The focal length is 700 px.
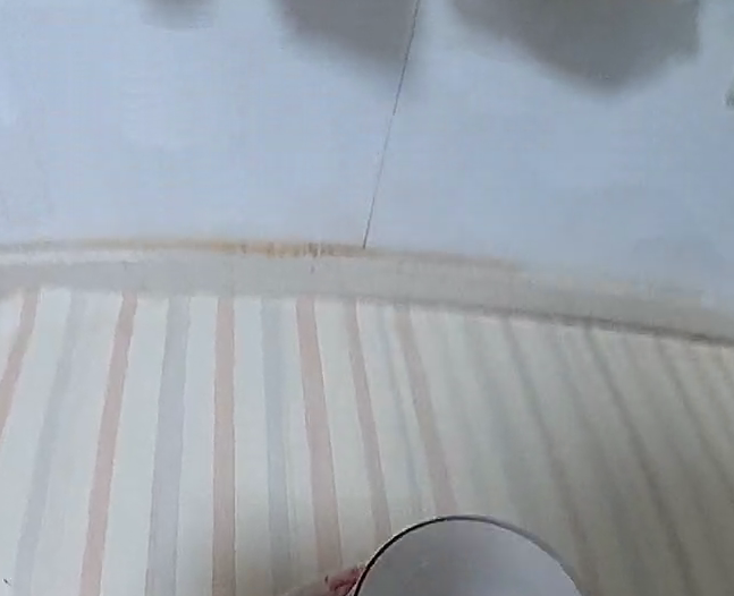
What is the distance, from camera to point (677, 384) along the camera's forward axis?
1.989 ft

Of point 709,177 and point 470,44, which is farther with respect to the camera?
point 709,177

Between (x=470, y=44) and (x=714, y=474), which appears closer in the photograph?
(x=470, y=44)

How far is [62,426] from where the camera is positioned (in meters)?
0.44

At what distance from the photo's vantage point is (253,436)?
1.506 ft

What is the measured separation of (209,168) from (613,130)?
1.020 feet

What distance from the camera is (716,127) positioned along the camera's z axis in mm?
527

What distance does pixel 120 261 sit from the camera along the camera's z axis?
20.69 inches

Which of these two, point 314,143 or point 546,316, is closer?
point 314,143

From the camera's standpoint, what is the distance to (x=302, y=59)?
46.0 centimetres

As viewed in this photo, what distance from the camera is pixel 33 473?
1.318 ft

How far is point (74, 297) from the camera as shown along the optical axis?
1.741ft

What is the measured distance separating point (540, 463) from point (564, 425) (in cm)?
5.1

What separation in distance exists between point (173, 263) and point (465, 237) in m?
0.24

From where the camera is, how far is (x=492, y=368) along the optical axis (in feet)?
1.84

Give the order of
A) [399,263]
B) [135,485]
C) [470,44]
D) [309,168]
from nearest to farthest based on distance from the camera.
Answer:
[135,485] < [470,44] < [309,168] < [399,263]

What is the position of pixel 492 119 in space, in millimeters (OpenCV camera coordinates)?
(94, -138, 510)

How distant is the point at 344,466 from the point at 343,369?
0.299ft

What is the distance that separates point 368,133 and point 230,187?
110 mm

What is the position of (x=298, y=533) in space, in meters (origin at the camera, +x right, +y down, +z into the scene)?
(-0.041, 0.143, 0.406)

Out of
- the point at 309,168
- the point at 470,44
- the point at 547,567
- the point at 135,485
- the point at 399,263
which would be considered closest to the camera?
the point at 547,567

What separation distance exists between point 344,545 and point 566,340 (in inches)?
12.10

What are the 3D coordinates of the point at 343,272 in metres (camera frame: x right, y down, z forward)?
(-0.019, -0.021, 0.572)
